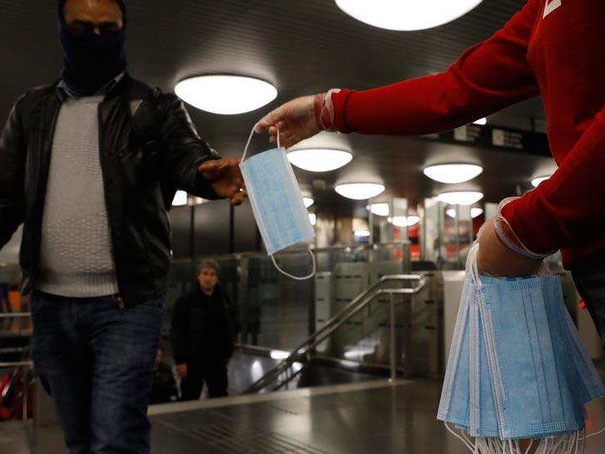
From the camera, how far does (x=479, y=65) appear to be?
117 cm

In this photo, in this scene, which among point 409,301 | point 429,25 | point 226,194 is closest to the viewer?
point 226,194

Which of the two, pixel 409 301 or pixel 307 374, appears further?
pixel 307 374

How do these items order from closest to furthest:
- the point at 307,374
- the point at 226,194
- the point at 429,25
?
the point at 226,194
the point at 429,25
the point at 307,374

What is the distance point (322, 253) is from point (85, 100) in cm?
991

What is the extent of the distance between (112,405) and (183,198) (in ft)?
57.7

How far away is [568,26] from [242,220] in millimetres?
18511

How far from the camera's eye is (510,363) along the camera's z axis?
925 mm

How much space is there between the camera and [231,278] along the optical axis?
14.9 m

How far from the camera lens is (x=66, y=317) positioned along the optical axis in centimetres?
196

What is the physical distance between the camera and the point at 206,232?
20.5 metres

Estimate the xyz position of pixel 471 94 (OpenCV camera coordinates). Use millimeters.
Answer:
(293, -230, 1177)

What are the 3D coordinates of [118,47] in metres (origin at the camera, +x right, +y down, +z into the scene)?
(-0.56, -0.55, 2.14)

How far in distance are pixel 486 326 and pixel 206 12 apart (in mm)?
5788

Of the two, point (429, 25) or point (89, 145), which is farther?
point (429, 25)

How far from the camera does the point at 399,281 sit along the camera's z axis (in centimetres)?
930

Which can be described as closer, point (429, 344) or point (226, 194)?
point (226, 194)

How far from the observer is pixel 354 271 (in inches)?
439

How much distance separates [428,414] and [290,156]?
5923 mm

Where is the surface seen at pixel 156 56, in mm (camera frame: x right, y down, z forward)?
(-1532, -1789, 7368)

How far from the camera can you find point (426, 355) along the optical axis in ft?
24.8

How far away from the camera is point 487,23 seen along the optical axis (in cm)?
651

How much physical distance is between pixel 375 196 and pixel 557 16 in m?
16.3
